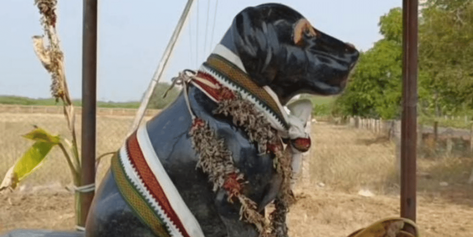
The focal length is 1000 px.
Q: Does a 0.03 meters opening suffice to grasp the green leaf at [32, 159] across its width? True or false?
A: False
